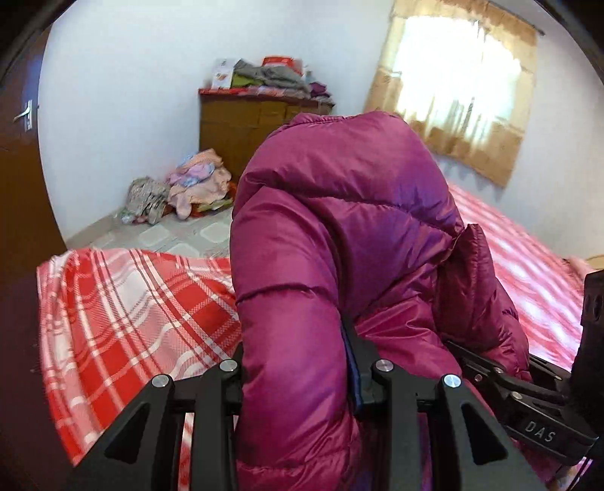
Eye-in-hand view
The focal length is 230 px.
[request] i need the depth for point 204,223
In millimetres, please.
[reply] It's about 1325 millimetres away.
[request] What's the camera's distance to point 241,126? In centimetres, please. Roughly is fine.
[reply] Close to 121 centimetres.
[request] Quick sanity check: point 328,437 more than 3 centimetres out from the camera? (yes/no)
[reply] yes
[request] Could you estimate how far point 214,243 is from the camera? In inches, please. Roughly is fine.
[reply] I'd say 47 inches.
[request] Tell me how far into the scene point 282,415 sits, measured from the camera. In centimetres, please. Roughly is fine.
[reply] The depth is 6 centimetres.
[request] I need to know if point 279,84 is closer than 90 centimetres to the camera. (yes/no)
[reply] no
